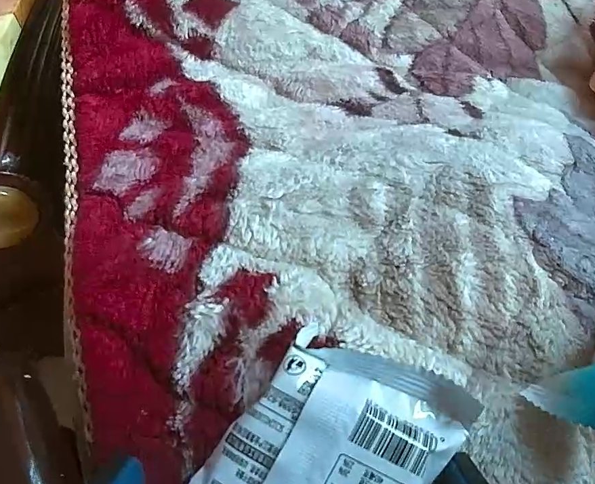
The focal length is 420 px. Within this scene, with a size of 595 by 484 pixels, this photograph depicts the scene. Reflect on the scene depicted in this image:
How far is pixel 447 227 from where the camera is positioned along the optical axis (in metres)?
0.145

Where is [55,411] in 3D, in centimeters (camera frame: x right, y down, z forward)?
(-8.7, 5.6, 12.1)

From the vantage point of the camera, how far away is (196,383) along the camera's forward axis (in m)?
0.122

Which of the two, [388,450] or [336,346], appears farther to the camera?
[336,346]

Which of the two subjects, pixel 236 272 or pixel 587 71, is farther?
pixel 587 71

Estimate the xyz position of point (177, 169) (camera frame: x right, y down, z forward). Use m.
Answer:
(-0.050, -0.033, 0.173)

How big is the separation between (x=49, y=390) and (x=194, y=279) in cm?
6.9

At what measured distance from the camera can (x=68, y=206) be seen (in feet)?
0.598

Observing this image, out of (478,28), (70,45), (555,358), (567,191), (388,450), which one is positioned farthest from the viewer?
(478,28)

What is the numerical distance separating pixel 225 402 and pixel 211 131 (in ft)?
0.407

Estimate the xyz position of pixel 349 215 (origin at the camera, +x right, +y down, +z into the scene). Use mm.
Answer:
(18, -10, 149)

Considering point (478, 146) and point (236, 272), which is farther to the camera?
point (478, 146)

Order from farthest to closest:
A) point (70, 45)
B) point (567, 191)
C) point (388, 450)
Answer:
point (70, 45) → point (567, 191) → point (388, 450)

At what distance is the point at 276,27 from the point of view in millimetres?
199

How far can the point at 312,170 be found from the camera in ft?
0.527

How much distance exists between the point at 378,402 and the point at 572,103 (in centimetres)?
25.5

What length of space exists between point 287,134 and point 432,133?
6.2 centimetres

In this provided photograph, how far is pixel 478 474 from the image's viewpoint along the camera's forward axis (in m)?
0.085

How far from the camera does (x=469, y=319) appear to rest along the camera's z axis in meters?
0.125

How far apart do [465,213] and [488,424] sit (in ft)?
0.252

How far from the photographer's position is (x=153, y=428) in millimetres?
117

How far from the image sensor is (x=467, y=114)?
19.2 centimetres

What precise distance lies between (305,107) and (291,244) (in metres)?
0.085
